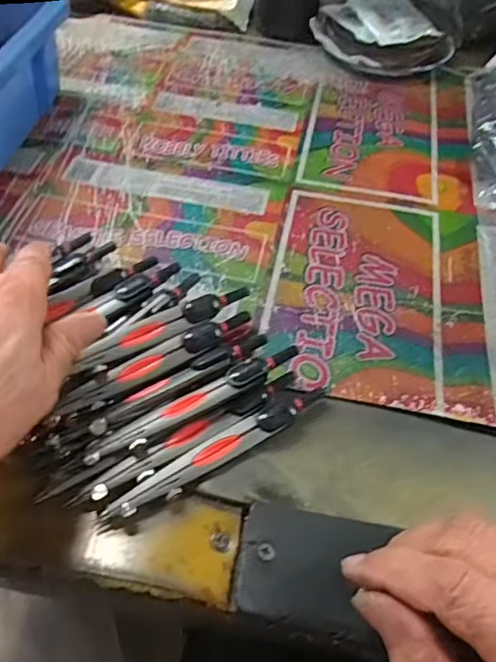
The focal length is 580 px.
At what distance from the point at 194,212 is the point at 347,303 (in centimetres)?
13.1

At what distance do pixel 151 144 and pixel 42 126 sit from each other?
9.1 centimetres

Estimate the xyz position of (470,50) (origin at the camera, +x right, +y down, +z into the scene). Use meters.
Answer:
(0.221, -0.278, 0.581)

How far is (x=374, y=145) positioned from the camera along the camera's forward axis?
0.480m

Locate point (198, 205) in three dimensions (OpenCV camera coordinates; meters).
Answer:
(-0.036, -0.091, 0.420)

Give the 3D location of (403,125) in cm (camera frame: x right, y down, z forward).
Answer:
(13.5, -17.8, 50.6)

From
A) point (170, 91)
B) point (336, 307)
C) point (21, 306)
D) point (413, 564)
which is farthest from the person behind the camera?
point (170, 91)

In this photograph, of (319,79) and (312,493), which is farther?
(319,79)

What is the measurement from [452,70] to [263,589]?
0.512 m

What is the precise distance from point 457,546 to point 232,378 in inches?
5.36

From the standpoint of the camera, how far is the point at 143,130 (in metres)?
0.477

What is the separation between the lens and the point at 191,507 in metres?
0.273

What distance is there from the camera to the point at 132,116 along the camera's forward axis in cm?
49.0

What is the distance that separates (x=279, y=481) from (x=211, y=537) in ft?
0.140

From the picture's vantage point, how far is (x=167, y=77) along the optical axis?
0.533 metres

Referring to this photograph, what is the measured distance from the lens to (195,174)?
44.2 centimetres

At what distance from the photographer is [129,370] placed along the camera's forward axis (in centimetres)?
29.9

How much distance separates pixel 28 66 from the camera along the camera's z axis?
423 mm

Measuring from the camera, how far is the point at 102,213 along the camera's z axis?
1.339 ft

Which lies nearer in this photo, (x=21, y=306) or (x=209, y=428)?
(x=21, y=306)

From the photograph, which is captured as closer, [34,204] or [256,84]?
[34,204]

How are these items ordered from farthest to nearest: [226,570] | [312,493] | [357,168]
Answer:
[357,168] → [312,493] → [226,570]

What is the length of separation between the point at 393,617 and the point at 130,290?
210 mm
